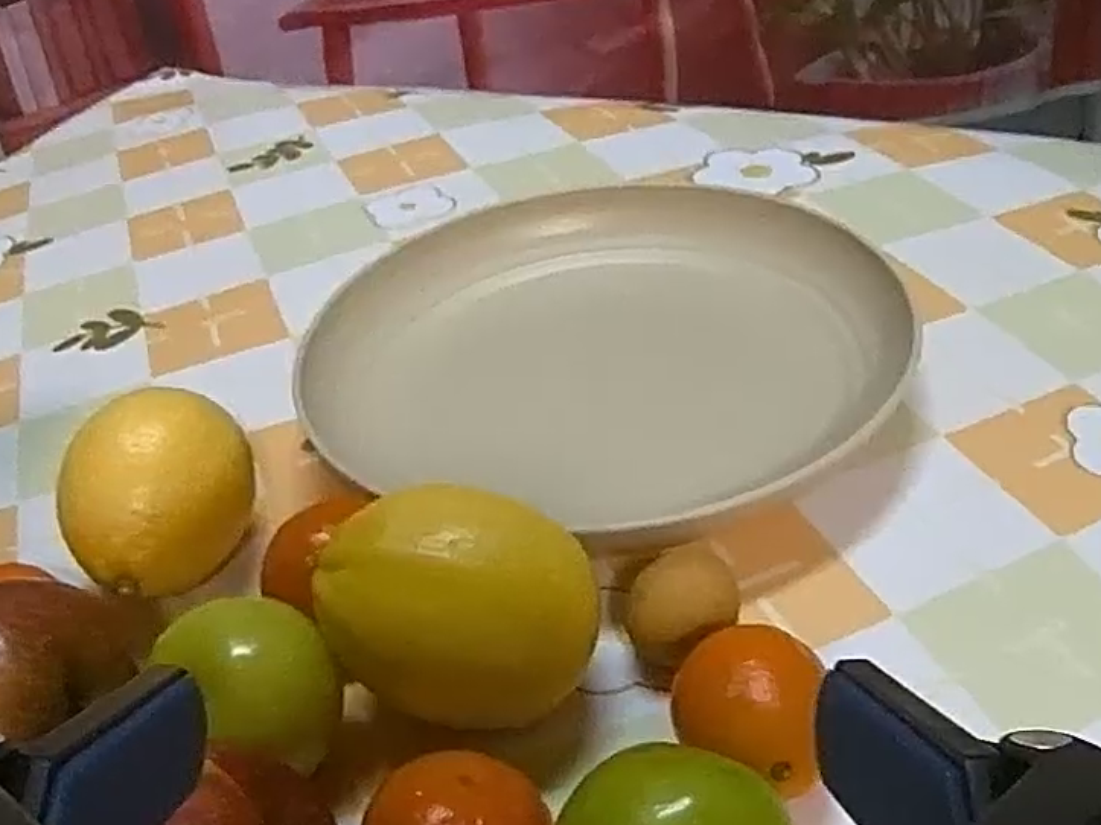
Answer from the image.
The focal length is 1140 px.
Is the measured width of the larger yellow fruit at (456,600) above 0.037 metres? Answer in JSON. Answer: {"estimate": true}
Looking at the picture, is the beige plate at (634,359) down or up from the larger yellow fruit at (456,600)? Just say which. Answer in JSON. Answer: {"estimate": "up"}
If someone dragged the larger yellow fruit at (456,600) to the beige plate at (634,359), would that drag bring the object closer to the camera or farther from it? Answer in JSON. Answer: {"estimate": "farther"}
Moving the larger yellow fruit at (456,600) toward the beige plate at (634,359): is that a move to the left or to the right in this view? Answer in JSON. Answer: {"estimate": "right"}
